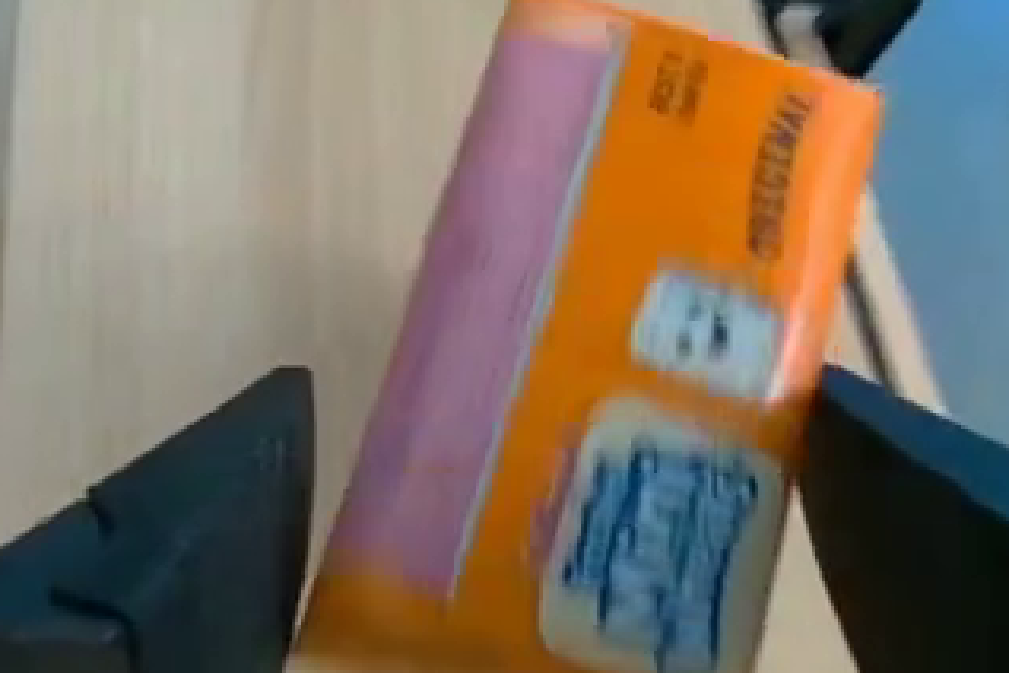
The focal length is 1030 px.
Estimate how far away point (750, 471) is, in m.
0.096
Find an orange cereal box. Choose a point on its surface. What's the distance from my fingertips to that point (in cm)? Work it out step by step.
Where the fingertips would meet: pixel (569, 408), depth ~ 10.9 cm
Orange cereal box: pixel (613, 360), depth ~ 9.9 cm
Forward = object depth - fingertip depth = 9.9 - 10.9 = -1.0 cm
Right of the fingertips ~ 0.3 cm
Down from the fingertips ~ -0.6 cm
Straight-line distance = sqrt(forward**2 + right**2 + down**2) = sqrt((-1.0)**2 + 0.3**2 + (-0.6)**2) = 1.2 cm
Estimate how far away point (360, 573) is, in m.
0.094
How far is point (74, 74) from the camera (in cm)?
24.3
